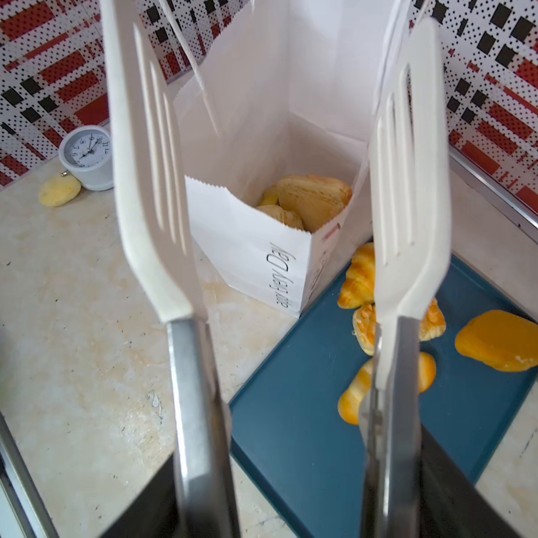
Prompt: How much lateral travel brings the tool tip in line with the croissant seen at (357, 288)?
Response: Right: 8 cm.

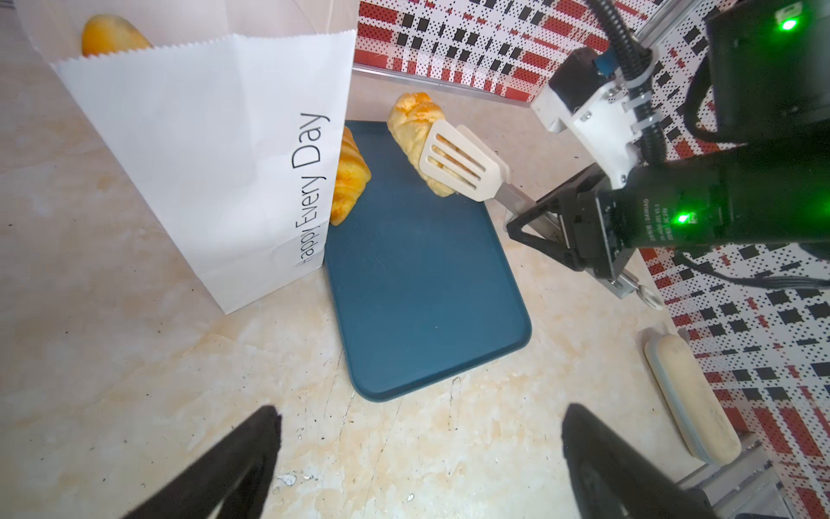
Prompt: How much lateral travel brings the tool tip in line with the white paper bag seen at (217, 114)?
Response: Left: 9 cm.

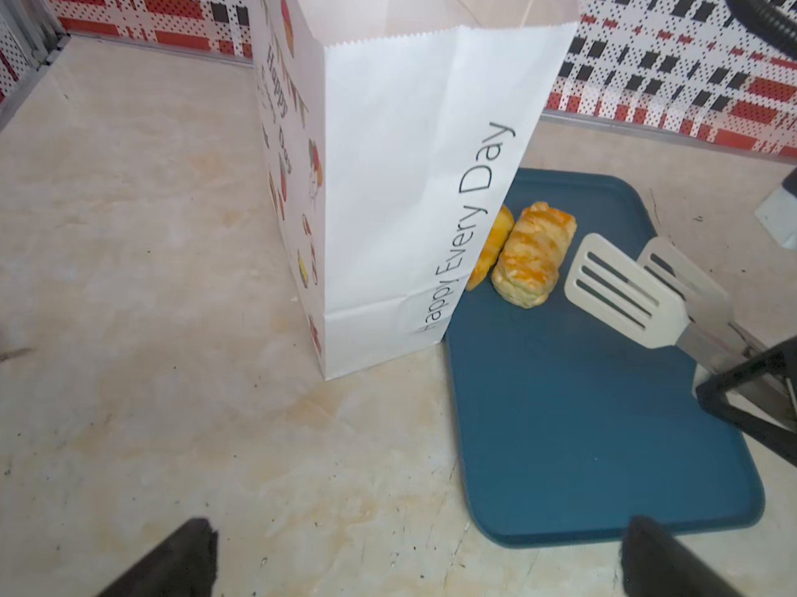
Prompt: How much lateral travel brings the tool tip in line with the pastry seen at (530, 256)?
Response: Right: 11 cm.

